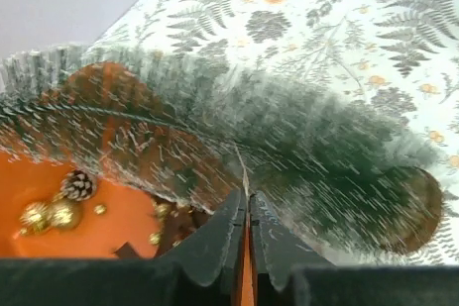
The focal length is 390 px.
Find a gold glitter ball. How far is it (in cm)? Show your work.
Position in the image: (65, 211)
Edges: (49, 213), (81, 213)
Size in the image = 81 - 49 = 32 px
Physical size ~ 3.6 cm
Depth = focal length * physical size / size in the image = 390 * 3.6 / 32 = 43.9 cm
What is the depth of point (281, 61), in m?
0.507
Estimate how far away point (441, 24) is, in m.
0.480
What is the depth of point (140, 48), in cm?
56.7
